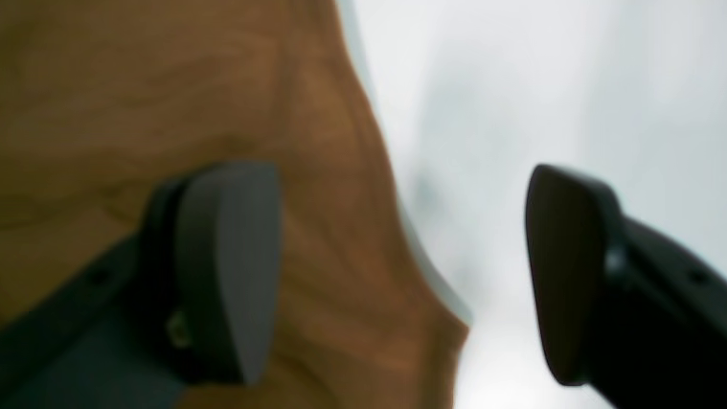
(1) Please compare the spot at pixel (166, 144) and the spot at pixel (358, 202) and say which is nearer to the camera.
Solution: The spot at pixel (358, 202).
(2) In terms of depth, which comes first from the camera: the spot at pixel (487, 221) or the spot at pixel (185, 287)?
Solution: The spot at pixel (185, 287).
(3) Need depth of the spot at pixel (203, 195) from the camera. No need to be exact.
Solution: About 3 inches.
